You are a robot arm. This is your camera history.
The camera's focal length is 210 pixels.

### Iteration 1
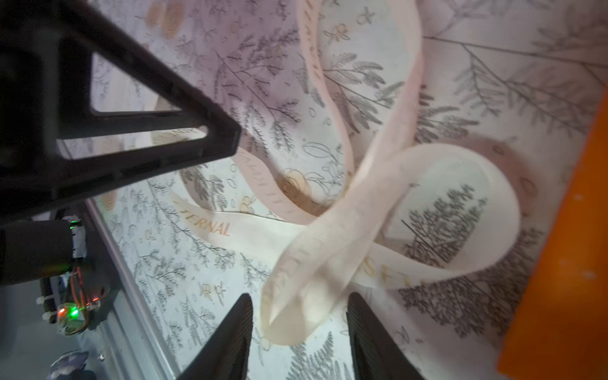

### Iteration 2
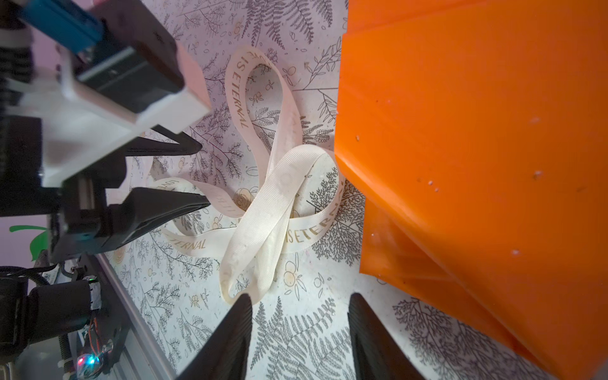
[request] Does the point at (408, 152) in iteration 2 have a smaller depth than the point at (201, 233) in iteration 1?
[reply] yes

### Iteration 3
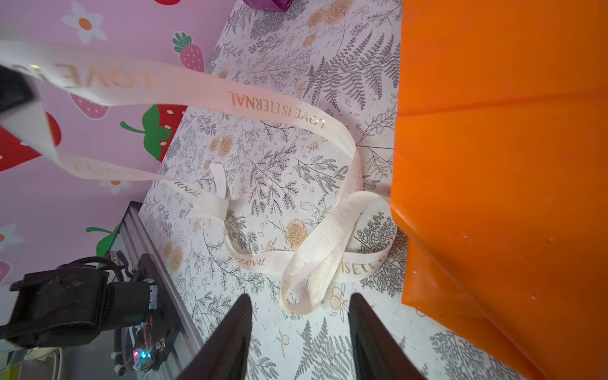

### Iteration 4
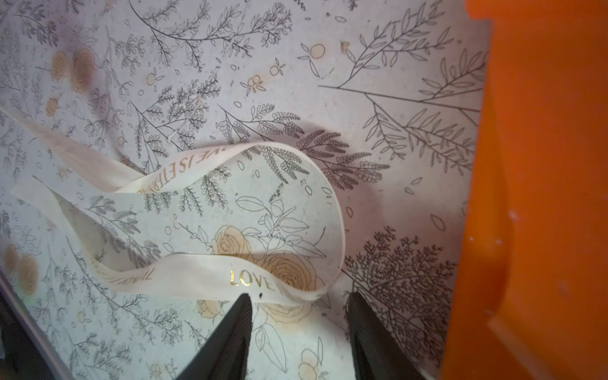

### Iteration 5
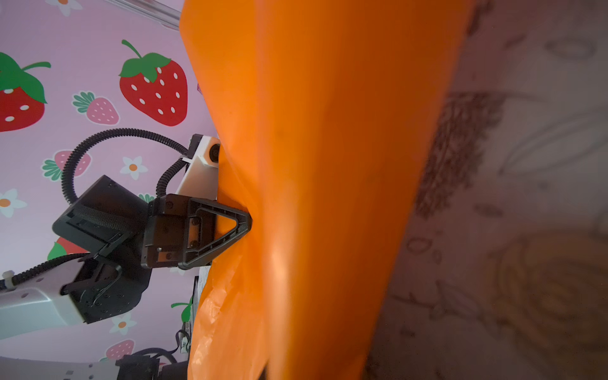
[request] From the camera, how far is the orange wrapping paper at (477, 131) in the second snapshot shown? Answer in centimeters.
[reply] 9.0
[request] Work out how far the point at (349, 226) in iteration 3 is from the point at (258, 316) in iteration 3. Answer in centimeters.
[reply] 14.4
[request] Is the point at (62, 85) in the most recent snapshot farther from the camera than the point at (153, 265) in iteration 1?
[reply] yes
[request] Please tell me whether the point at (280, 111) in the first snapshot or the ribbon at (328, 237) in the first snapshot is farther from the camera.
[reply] point at (280, 111) in the first snapshot
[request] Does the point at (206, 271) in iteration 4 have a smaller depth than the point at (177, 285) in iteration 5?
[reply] yes
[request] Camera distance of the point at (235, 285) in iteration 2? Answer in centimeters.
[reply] 19.3
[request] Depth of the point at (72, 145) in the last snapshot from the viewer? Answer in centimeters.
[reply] 54.8
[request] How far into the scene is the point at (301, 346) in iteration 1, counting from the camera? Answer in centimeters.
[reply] 13.3
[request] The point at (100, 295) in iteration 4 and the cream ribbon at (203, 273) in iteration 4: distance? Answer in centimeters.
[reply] 11.7
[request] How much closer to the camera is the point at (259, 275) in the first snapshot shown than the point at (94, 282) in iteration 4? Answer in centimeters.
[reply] 3.2
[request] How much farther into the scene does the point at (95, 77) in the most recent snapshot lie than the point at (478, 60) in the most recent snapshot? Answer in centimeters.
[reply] 49.5
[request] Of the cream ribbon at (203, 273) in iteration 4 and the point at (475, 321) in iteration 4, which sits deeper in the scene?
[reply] cream ribbon at (203, 273) in iteration 4
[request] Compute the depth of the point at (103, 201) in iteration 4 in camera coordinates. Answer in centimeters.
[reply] 18.2
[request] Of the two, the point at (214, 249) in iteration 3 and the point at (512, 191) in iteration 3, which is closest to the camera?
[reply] point at (512, 191) in iteration 3
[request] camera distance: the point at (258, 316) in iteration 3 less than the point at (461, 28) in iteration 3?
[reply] no
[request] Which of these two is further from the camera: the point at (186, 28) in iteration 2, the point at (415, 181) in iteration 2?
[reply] point at (186, 28) in iteration 2
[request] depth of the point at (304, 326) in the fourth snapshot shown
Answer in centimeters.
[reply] 11.8
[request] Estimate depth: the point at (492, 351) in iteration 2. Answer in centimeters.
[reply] 10.4
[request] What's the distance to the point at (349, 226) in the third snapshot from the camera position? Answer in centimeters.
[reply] 20.0
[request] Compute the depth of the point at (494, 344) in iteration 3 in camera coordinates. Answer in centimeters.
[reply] 12.6
